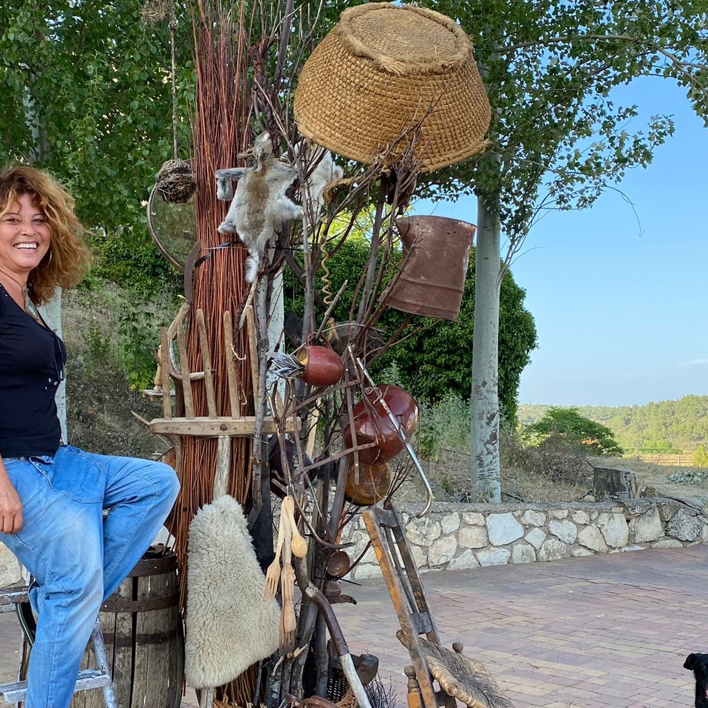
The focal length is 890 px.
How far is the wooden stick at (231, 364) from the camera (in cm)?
279.5
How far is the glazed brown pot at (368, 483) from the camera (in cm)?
278.7
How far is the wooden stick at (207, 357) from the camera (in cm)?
284.0
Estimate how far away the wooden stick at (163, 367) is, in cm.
289.8
